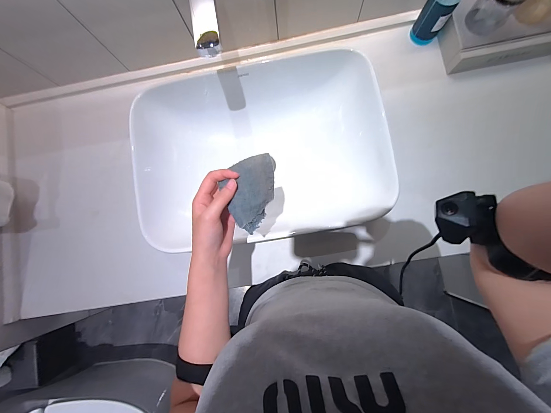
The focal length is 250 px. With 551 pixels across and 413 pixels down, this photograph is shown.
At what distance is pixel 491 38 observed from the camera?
588mm

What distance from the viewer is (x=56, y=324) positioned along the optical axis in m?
0.763

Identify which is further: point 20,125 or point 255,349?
point 20,125

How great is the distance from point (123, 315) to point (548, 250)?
191.1 cm

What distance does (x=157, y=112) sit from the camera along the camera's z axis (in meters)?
0.554

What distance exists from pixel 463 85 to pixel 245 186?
62.7 cm

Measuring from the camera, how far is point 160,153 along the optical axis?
563 millimetres

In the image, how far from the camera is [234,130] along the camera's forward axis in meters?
0.650

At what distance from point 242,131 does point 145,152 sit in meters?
0.238

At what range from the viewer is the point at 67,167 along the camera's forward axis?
674mm

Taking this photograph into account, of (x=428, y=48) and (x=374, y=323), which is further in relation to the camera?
(x=428, y=48)

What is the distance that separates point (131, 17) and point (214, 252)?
651mm

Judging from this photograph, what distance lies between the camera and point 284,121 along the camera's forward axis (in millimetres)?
629

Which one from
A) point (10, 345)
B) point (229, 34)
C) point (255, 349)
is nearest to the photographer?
point (255, 349)

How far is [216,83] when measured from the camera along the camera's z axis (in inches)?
24.03

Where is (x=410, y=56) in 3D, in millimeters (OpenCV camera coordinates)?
(351, -391, 649)

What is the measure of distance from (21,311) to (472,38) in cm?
131.8

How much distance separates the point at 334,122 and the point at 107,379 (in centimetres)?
170.8

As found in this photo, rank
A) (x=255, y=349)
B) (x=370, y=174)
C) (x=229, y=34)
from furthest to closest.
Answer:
(x=229, y=34), (x=370, y=174), (x=255, y=349)

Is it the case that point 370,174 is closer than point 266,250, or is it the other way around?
point 370,174

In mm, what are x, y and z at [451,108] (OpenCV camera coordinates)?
(433, -240, 614)

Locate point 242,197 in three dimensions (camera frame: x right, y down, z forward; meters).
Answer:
(-0.044, -0.011, 0.331)

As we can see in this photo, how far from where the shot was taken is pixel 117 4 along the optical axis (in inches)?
22.70
